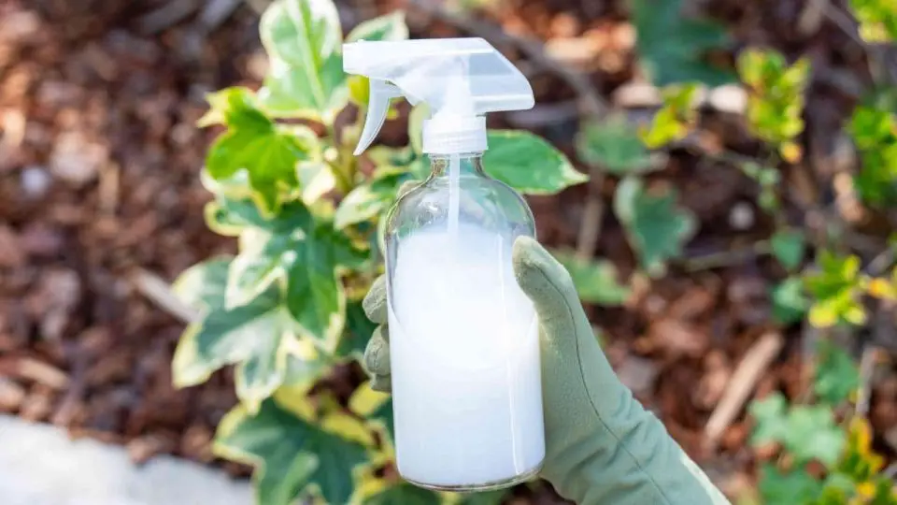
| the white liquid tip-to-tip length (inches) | 5 |
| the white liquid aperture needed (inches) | 3 |
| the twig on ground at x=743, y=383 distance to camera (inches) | 46 |
